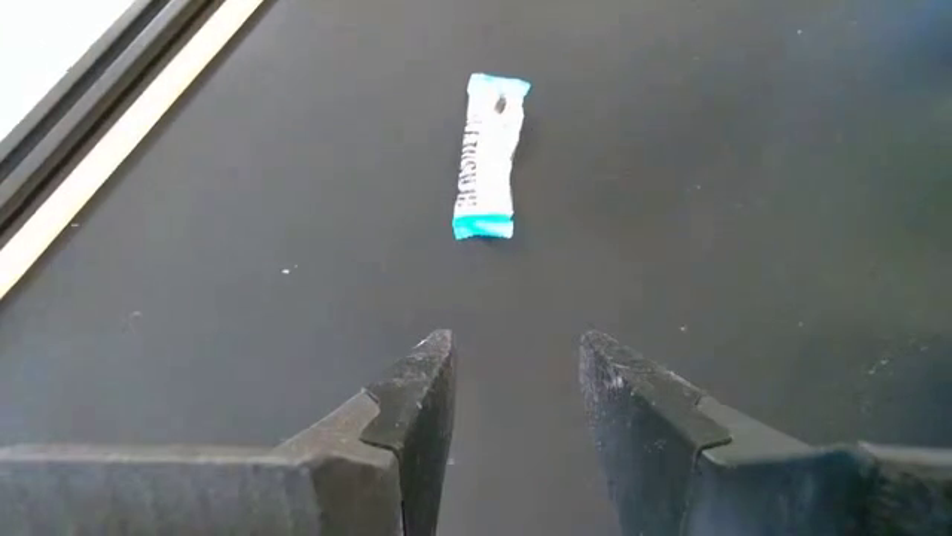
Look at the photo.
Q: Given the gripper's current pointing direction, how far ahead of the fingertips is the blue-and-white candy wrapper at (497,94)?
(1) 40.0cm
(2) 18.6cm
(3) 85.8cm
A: 2
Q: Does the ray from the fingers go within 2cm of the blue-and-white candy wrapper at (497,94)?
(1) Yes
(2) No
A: 2
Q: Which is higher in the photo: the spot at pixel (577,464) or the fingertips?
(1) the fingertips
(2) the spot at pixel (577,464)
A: 1
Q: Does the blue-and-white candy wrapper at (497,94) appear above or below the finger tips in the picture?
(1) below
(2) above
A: 2
